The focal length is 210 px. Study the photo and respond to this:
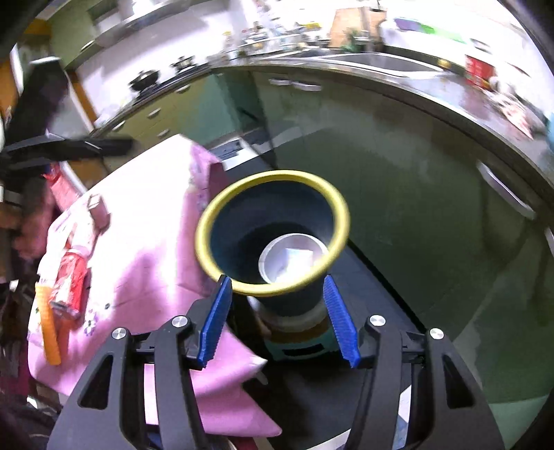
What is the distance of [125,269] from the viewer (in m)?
0.244

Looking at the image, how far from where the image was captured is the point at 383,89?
347 mm

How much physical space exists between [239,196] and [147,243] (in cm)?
18.0

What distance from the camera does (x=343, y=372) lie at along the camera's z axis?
0.638 metres

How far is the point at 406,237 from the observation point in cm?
54.7

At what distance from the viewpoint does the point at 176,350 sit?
5.6cm

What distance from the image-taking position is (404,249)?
0.581m

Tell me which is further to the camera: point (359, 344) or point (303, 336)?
point (303, 336)

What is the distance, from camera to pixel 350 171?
0.656 meters

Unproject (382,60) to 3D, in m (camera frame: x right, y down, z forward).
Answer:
(0.431, -0.675, 0.572)

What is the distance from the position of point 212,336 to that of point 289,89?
2.782ft

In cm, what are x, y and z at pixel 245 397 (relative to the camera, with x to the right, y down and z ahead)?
(-3.9, 22.2, 21.3)

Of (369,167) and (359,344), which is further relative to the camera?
(369,167)

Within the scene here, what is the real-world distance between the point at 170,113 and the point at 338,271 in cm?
177.0

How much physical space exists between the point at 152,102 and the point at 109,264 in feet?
5.674

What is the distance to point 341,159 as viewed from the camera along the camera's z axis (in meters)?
0.670

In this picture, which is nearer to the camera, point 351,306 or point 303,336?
point 351,306

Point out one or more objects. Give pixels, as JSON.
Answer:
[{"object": "red can", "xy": [69, 280]}]
